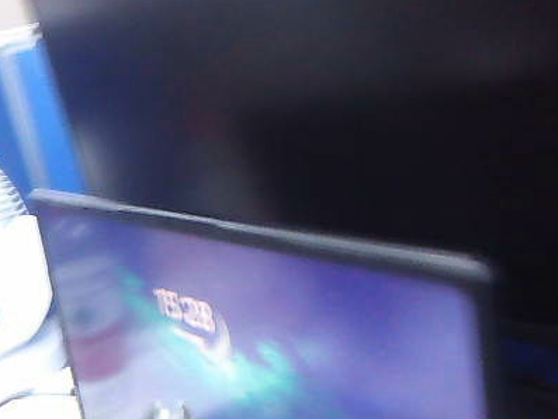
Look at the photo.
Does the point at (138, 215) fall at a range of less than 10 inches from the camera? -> No.
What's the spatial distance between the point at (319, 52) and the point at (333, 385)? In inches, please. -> 8.2 inches.
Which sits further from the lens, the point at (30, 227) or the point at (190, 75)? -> The point at (30, 227).
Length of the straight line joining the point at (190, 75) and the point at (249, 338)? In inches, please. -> 9.2 inches.
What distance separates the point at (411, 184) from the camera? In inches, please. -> 15.7 inches.
